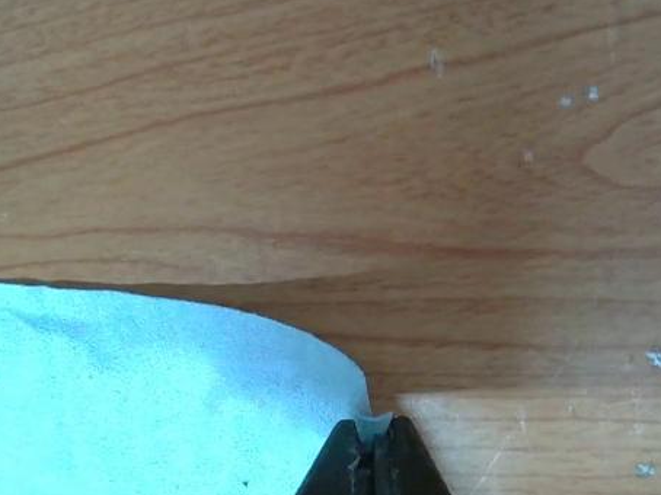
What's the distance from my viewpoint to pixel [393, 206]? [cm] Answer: Around 10 cm
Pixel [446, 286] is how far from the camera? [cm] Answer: Around 10 cm
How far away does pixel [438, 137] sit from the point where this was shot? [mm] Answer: Around 94 mm
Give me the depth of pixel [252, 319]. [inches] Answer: Around 4 in
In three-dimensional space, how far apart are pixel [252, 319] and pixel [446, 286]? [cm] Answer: Around 4 cm
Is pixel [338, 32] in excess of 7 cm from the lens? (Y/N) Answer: Y
